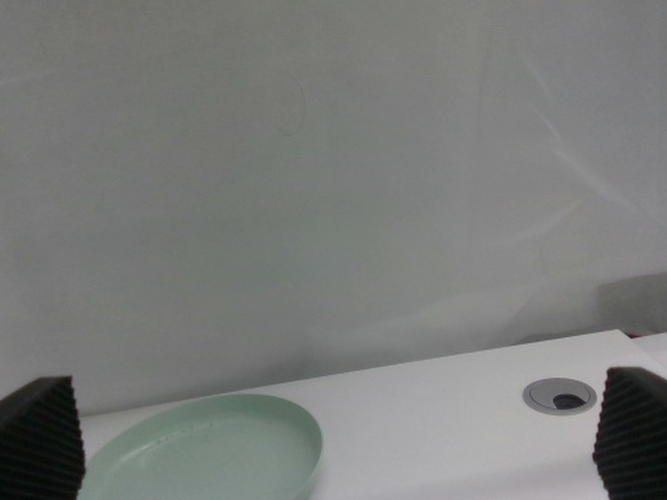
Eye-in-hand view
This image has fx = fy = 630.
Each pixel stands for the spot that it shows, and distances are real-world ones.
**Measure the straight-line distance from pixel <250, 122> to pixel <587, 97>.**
32.1 cm

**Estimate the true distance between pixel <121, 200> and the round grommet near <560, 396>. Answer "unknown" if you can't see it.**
41.2 cm

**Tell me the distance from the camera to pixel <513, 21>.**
57.8 cm

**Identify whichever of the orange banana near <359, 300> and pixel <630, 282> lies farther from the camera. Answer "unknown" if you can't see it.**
unknown

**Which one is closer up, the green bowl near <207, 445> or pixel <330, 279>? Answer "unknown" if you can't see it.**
The green bowl near <207, 445>

